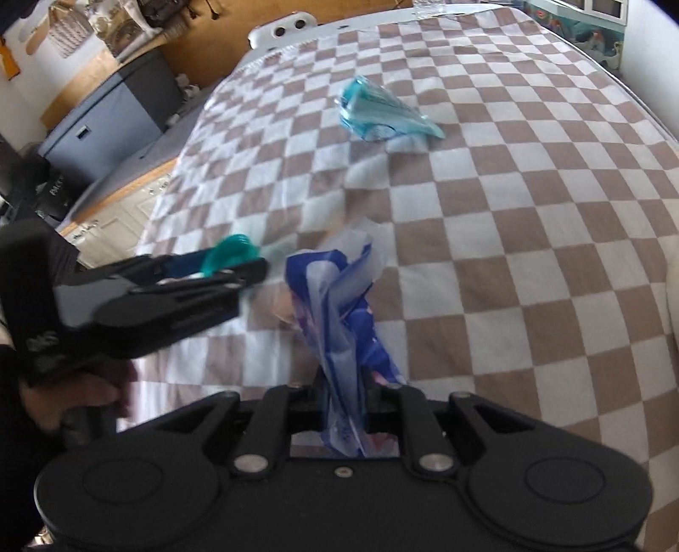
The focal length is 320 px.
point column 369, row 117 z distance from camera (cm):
24.1
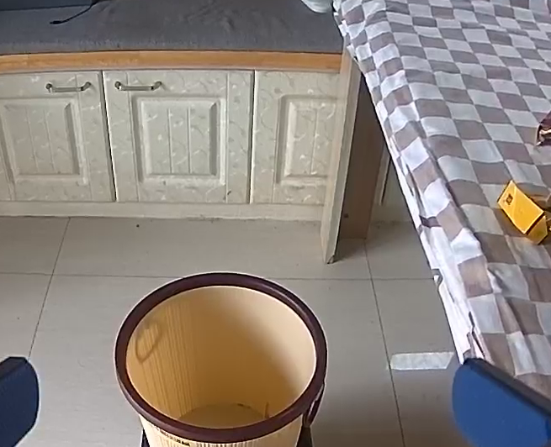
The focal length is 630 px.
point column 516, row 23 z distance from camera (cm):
93.1
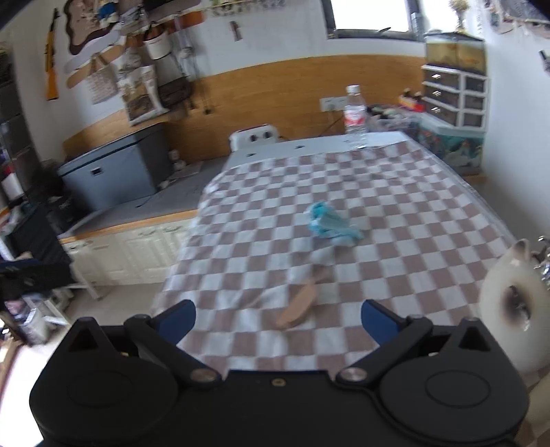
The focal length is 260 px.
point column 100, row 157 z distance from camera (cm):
116.3
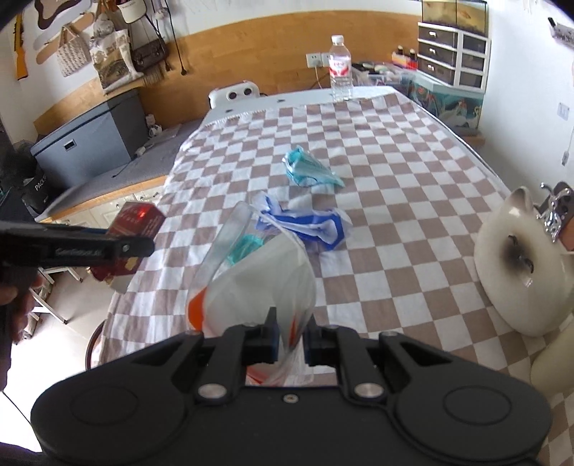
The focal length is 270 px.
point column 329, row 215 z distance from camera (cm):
29.9
